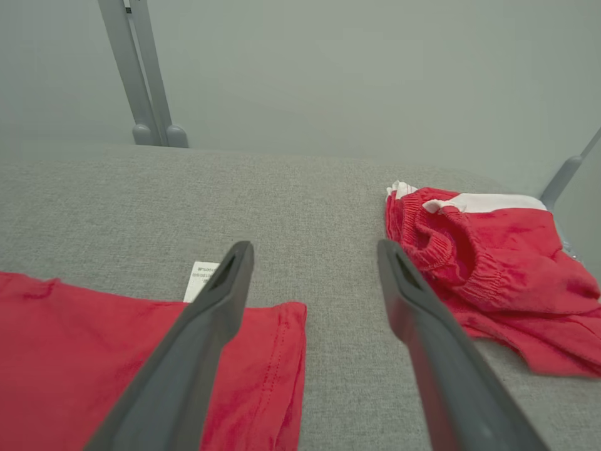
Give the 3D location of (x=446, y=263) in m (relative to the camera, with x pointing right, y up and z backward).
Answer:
(0.101, -0.026, -0.211)

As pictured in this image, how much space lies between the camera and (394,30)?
0.545 meters

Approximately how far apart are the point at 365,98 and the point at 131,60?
461mm

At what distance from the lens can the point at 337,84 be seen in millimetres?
612

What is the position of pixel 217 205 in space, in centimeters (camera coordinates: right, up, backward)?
(-7.7, 1.9, -29.3)

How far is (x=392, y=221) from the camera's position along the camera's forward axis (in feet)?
0.943

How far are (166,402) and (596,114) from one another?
96.0cm

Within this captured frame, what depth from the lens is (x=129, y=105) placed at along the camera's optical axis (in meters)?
0.638

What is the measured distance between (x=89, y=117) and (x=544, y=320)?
816mm

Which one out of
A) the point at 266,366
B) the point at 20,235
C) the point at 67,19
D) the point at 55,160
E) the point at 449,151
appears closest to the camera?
the point at 266,366

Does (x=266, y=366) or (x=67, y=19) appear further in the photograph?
(x=67, y=19)

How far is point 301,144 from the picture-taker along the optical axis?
0.703 metres

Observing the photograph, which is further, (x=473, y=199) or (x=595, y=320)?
(x=473, y=199)

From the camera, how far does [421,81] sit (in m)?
0.608

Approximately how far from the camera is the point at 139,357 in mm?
177

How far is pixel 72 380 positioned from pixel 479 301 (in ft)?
0.816

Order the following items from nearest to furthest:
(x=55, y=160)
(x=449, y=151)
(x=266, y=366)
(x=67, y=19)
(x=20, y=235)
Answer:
(x=266, y=366), (x=20, y=235), (x=55, y=160), (x=67, y=19), (x=449, y=151)

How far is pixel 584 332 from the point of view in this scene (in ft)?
0.652

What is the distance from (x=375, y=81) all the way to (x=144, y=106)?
1.567ft

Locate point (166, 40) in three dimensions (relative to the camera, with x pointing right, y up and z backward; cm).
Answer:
(-24.4, 33.8, -55.6)

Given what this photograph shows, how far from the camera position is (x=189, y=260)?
242 millimetres

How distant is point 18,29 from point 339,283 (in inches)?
28.93

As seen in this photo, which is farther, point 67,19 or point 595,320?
point 67,19
